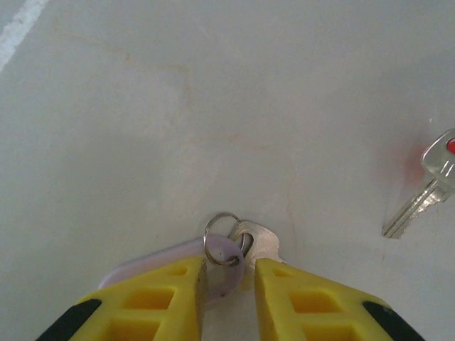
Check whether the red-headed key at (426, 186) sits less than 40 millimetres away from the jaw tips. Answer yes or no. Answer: No
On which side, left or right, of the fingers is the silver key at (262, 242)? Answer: Right
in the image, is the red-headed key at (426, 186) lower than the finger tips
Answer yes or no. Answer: No
